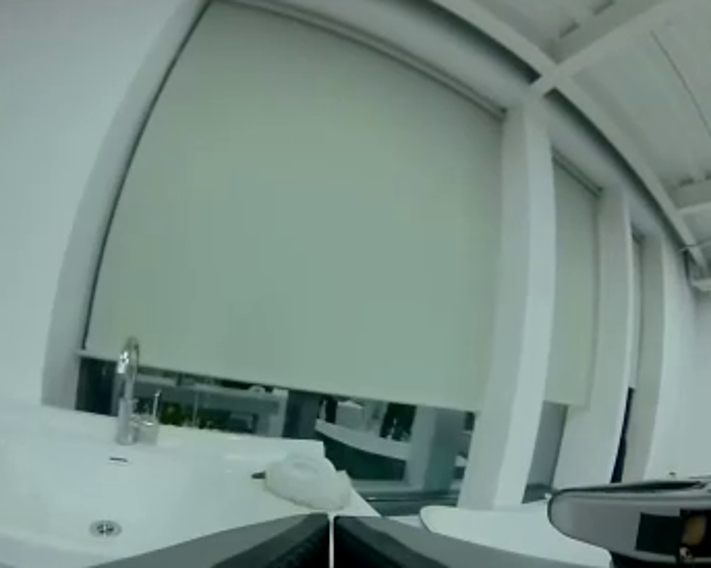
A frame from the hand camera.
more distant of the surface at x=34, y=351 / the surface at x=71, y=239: surface at x=71, y=239
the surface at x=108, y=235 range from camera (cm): 82.5
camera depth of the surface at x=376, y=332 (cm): 113.1
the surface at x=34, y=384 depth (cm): 52.7
